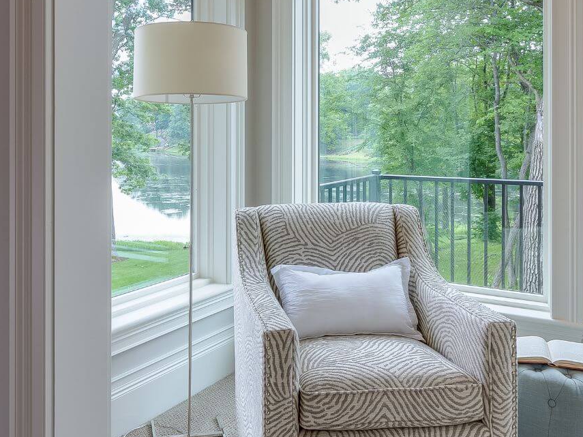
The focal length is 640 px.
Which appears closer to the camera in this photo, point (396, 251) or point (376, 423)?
point (376, 423)

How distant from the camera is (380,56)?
299 cm

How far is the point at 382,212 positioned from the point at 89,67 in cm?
148

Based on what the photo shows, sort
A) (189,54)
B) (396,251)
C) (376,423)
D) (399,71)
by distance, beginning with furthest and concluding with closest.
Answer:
(399,71), (396,251), (189,54), (376,423)

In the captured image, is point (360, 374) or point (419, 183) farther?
point (419, 183)

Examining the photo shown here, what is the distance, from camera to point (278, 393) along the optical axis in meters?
1.72

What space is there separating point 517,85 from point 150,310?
181 centimetres

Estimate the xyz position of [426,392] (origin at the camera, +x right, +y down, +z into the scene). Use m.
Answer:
(0.36, 0.47, 1.77)

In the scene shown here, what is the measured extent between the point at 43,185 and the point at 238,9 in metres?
2.04

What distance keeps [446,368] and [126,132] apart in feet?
5.23

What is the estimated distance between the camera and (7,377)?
1.35 metres

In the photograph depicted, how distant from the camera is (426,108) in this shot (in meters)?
2.91

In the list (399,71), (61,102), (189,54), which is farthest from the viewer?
(399,71)

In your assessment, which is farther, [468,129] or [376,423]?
[468,129]

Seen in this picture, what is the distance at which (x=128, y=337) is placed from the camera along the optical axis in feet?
8.09

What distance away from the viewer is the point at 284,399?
172 cm

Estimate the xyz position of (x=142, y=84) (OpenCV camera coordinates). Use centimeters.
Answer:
(-52, -46, 217)

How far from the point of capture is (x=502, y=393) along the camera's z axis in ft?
5.90

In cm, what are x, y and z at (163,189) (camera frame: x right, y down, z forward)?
(-57, -13, 283)

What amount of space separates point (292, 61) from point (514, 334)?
5.82ft

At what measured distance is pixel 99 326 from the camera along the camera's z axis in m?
1.37

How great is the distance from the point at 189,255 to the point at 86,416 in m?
1.52

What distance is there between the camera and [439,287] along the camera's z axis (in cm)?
225
